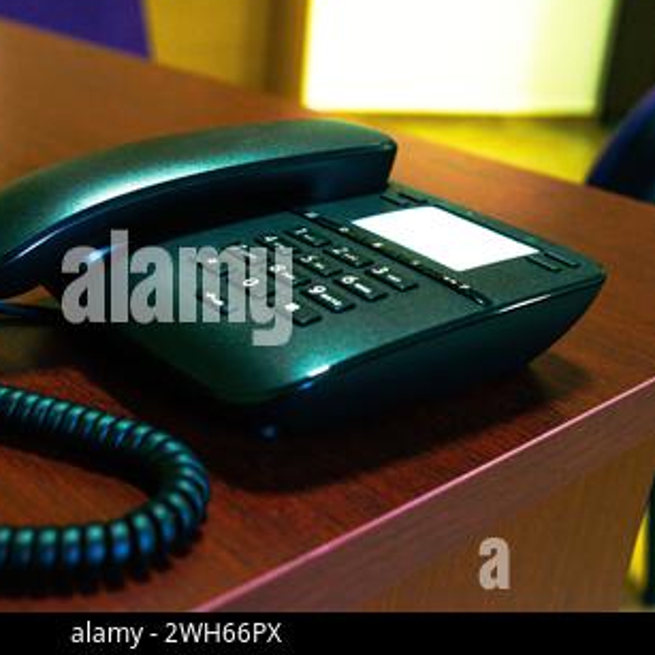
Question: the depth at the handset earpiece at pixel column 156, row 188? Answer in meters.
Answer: approx. 0.568 meters

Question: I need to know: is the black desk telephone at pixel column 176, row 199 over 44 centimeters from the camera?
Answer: yes

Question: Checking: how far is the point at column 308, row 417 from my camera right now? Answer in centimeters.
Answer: approx. 49.9 centimeters

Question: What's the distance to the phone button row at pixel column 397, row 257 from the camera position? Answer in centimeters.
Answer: approx. 55.3 centimeters

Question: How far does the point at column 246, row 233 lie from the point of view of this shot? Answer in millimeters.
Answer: approx. 575 millimeters

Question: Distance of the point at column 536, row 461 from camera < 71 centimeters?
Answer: yes

